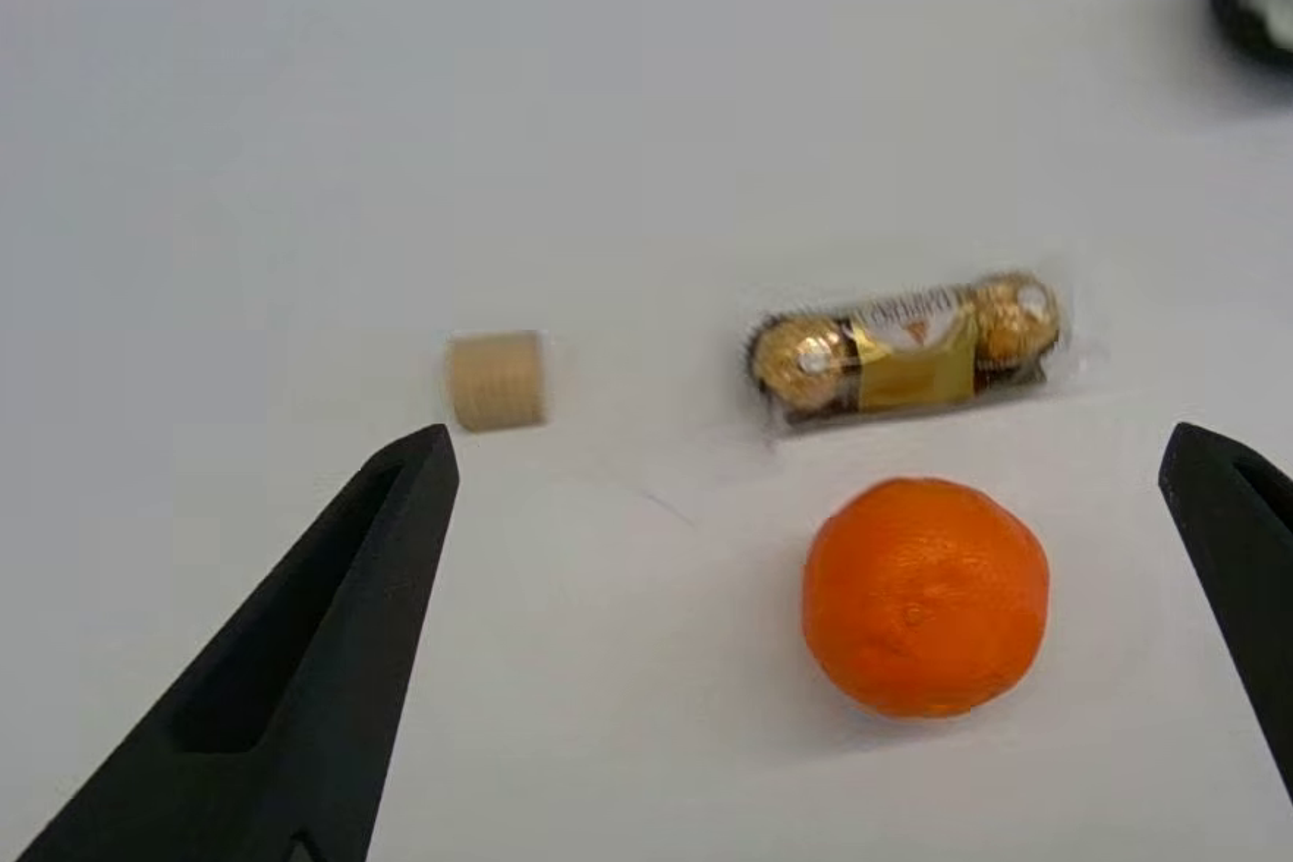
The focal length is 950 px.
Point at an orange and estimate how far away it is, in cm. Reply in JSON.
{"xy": [925, 597], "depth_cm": 25.9}
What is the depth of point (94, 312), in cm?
36.2
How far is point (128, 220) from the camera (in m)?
0.370
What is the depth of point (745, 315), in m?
0.359
